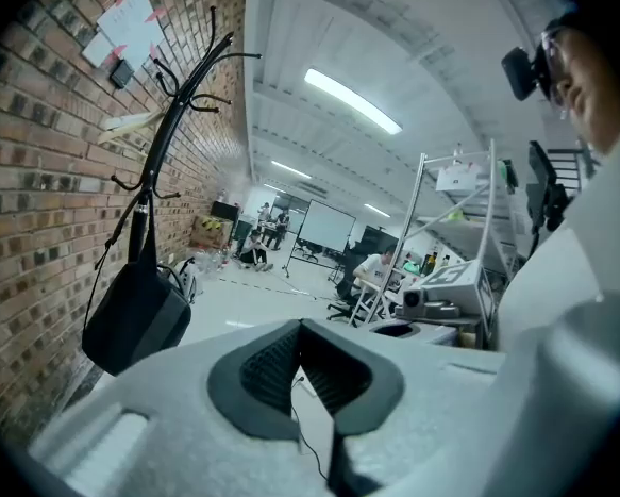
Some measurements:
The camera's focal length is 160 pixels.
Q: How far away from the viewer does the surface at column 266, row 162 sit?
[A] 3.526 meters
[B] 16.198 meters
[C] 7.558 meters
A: [A] 3.526 meters
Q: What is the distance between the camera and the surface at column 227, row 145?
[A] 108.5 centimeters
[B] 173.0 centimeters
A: [B] 173.0 centimeters
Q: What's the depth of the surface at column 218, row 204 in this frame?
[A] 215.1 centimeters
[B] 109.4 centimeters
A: [A] 215.1 centimeters
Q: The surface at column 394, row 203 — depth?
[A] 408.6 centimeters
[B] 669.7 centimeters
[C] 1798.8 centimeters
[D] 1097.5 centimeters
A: [A] 408.6 centimeters
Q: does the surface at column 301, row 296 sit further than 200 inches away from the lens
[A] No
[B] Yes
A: [A] No
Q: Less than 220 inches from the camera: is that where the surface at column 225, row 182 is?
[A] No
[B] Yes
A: [B] Yes
